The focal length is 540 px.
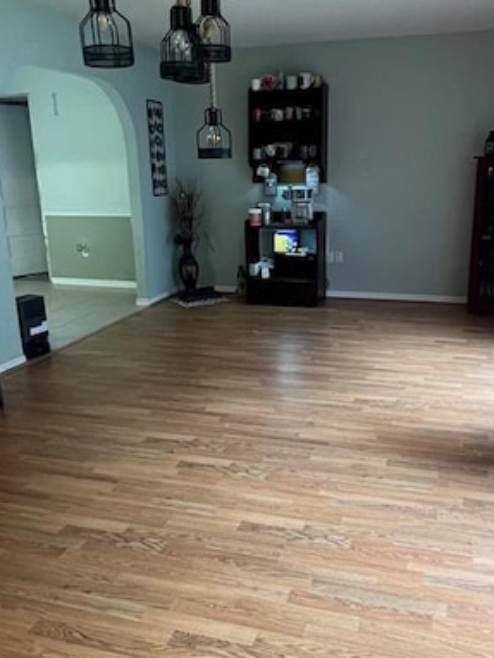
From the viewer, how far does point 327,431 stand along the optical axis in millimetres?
2904

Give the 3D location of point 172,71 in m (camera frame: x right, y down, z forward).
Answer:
(-0.27, -0.97, 2.05)

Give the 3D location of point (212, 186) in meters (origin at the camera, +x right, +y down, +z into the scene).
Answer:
(-0.35, -1.57, 5.96)

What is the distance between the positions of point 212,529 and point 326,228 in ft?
13.3

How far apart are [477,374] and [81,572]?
9.13 ft

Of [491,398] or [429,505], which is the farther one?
[491,398]

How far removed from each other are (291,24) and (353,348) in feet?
9.34

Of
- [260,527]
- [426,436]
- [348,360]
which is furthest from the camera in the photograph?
[348,360]

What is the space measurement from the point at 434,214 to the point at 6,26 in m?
3.93

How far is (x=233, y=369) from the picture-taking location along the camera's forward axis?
3.87m

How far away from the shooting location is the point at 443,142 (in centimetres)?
508

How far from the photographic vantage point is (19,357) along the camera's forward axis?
13.6ft

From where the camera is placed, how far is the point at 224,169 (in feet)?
19.2

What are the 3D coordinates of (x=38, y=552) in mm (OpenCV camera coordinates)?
(-778, 847, 2107)

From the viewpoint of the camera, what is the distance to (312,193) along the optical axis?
5.51m

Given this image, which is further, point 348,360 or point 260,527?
point 348,360

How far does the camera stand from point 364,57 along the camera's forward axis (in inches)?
201

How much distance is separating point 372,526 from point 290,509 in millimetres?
351

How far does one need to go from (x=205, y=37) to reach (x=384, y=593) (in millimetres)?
2145

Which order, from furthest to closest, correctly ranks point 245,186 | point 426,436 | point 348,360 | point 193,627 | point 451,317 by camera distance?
point 245,186 > point 451,317 > point 348,360 > point 426,436 > point 193,627

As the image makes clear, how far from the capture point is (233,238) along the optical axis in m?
6.01

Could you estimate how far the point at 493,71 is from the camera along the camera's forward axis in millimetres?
4782

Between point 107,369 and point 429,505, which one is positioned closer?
point 429,505
